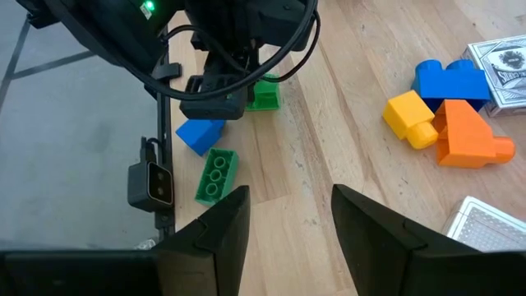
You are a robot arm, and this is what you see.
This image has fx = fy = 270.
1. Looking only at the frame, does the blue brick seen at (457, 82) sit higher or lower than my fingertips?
higher
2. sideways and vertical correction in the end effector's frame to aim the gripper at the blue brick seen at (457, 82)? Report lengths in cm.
right 19.2 and up 2.4
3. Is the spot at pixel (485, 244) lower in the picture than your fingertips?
yes
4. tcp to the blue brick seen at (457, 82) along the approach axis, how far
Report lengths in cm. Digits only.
18.8
